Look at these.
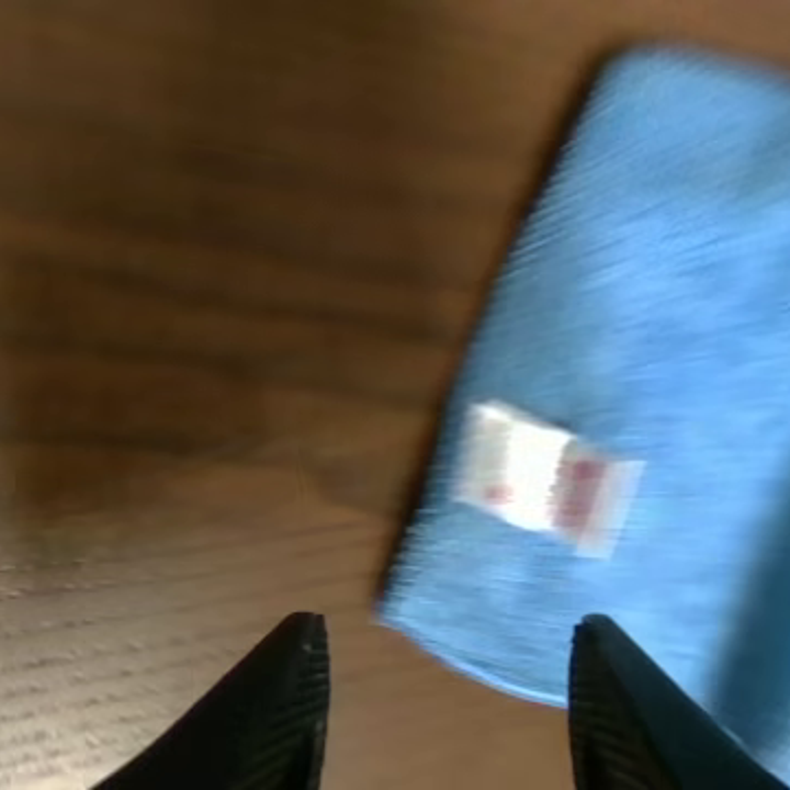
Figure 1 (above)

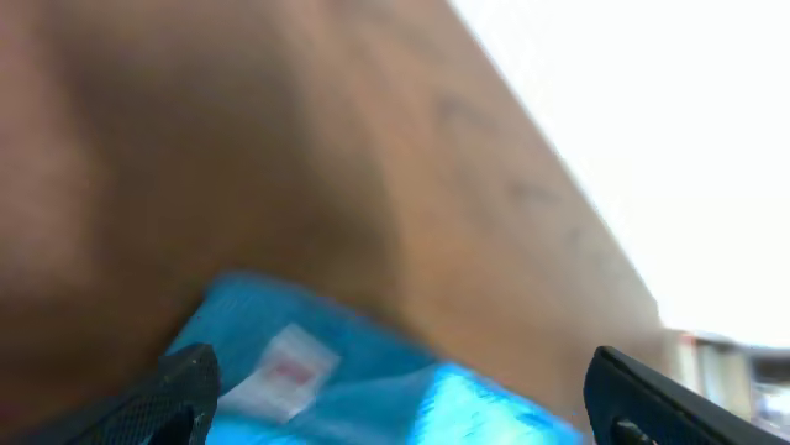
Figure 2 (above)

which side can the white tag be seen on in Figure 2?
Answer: Left
